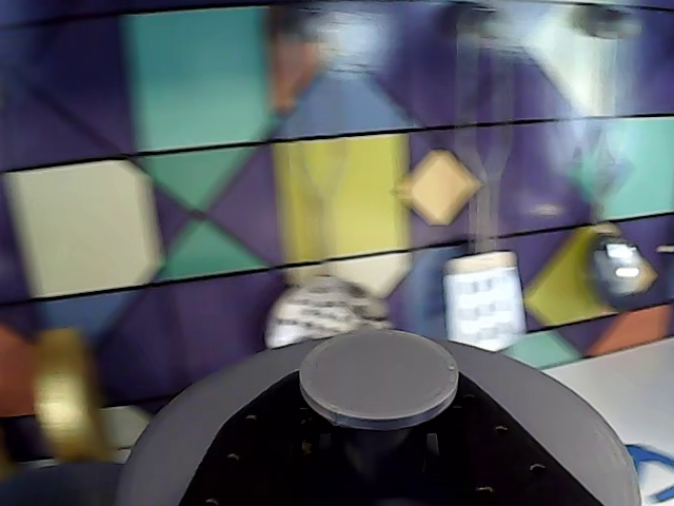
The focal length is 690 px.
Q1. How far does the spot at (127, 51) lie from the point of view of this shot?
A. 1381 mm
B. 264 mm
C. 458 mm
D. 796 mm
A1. B

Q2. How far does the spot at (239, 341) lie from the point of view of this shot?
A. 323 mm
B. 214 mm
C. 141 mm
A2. A

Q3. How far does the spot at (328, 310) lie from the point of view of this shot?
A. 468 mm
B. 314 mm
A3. B

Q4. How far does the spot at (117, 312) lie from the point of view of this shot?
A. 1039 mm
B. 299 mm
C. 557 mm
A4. B

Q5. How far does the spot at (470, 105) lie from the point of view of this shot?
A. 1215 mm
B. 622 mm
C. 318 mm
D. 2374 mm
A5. C

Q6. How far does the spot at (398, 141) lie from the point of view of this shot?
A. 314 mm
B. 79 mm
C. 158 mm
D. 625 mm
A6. A

